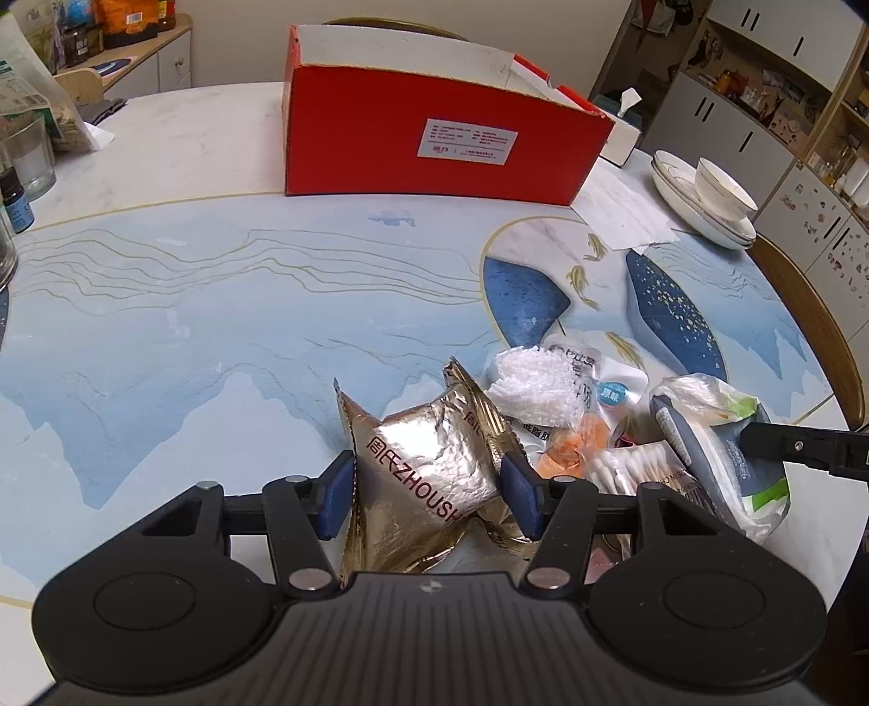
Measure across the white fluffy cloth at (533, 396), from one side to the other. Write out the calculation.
Physical span ≈ 4.1 cm
Opposite edges: (529, 423), (541, 349)
Apparent span = √((541 − 529)² + (423 − 349)²) = 75 px
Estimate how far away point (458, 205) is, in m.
0.331
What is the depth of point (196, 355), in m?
0.195
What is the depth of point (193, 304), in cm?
21.2
